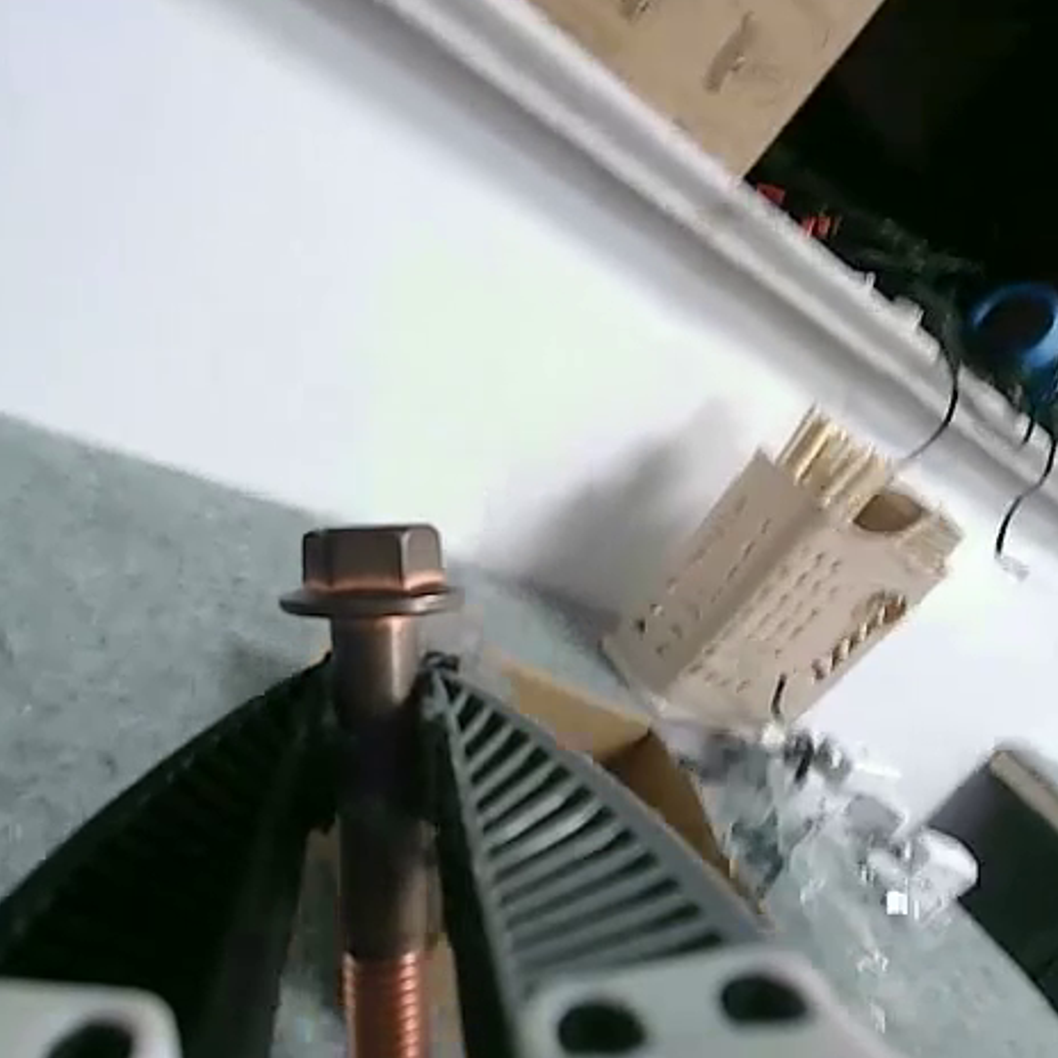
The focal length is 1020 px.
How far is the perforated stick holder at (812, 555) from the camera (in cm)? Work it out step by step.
Real size: about 19.7 cm
Opposite edges: (673, 714), (888, 472)
Apparent size = sqrt((888 - 673)^2 + (714 - 472)^2) = 324 px
Depth = focal length * real size / apparent size = 1020 * 19.7 / 324 = 62.0 cm
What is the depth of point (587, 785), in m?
0.105
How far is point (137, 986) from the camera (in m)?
0.081
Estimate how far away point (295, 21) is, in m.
0.417
